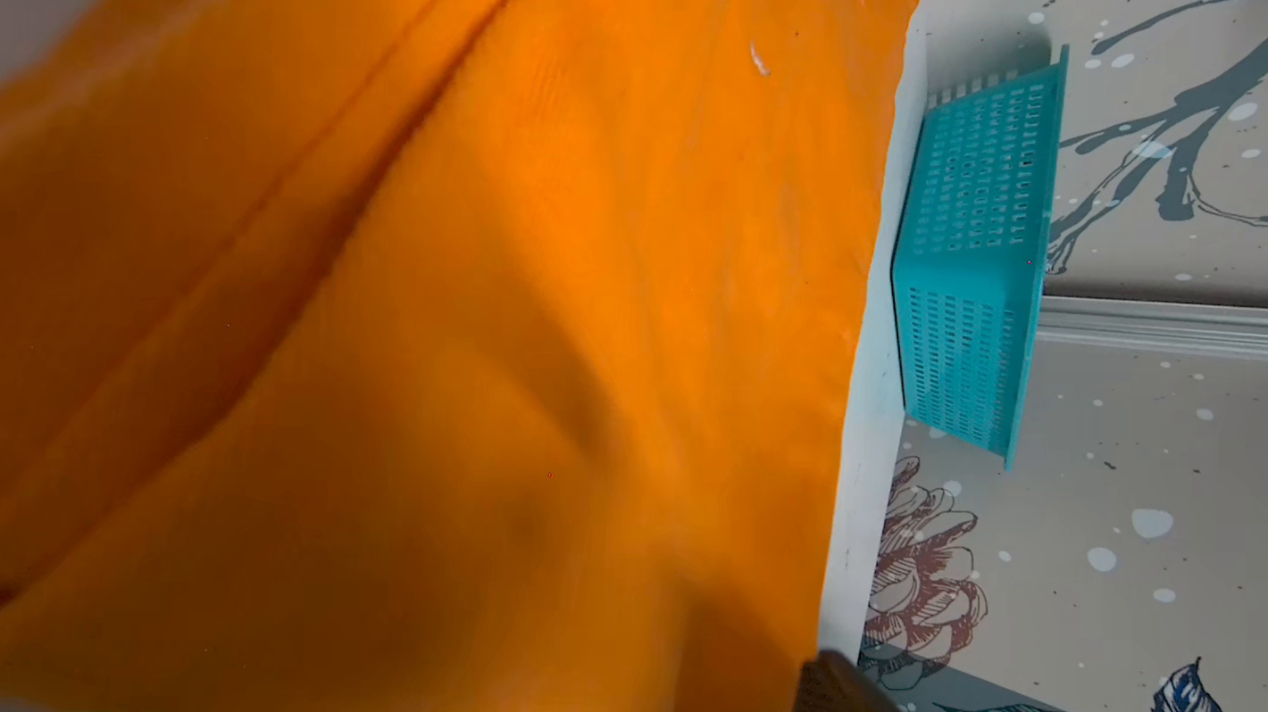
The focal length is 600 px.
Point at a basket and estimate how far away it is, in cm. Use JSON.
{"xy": [980, 202], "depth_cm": 49.9}
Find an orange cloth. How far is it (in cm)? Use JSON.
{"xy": [491, 281], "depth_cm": 9.5}
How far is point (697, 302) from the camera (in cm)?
15.7
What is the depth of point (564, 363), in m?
0.113
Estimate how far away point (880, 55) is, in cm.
26.1
